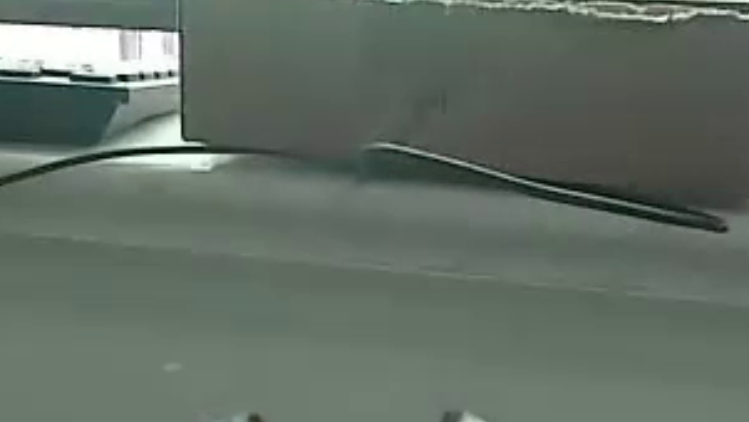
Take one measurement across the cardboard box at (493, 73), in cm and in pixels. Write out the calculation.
Actual size ~ 4.7 cm
Edge pixels: (490, 165), (497, 1)
Size in pixels = sqrt((497 - 490)**2 + (165 - 1)**2) = 164 px
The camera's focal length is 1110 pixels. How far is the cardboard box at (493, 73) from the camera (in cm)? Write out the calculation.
Distance = focal length * actual size / size in pixels = 1110 * 4.7 / 164 = 31.8 cm
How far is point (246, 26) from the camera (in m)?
0.340
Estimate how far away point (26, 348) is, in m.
0.405
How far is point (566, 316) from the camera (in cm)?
35.3
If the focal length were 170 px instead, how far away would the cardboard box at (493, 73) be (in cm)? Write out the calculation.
Distance = focal length * actual size / size in pixels = 170 * 4.7 / 164 = 4.9 cm
